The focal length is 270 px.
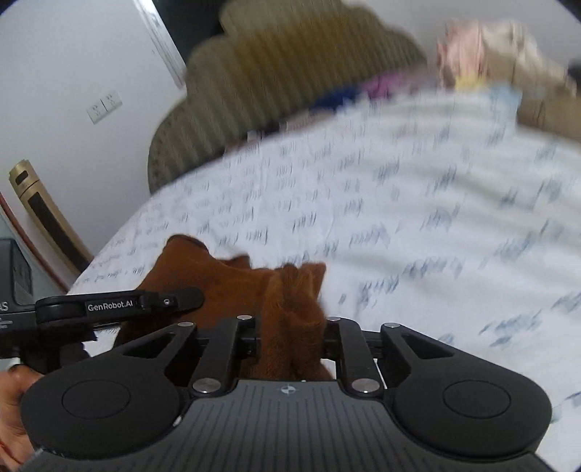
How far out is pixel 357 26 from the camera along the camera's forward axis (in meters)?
1.26

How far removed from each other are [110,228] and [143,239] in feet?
2.81

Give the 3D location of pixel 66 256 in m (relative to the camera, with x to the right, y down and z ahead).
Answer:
(-0.944, 0.057, 0.872)

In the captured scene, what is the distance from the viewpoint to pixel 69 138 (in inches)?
35.57

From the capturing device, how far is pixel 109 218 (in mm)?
1126

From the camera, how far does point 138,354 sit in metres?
0.07

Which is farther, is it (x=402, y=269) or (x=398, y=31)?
(x=398, y=31)

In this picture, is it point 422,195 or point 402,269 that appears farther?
point 422,195

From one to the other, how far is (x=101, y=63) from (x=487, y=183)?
58.67 inches

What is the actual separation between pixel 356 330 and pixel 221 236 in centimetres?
31.9

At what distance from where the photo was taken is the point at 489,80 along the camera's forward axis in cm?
50.5

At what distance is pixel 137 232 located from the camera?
1.862ft

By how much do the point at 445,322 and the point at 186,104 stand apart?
1.29 metres

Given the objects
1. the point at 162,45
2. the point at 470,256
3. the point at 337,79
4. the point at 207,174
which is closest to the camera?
the point at 470,256

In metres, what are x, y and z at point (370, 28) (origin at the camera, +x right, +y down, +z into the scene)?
(0.548, -1.412, 1.301)

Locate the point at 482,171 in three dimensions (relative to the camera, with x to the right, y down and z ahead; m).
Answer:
(0.204, -0.075, 0.221)

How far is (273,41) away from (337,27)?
45.8cm

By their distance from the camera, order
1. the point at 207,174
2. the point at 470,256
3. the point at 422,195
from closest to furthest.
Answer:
the point at 470,256, the point at 422,195, the point at 207,174

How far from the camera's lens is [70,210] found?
3.323ft

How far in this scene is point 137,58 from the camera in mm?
924

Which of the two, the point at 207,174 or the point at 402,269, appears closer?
the point at 402,269

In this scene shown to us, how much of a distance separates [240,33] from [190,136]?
60.0cm

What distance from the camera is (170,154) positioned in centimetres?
112.9
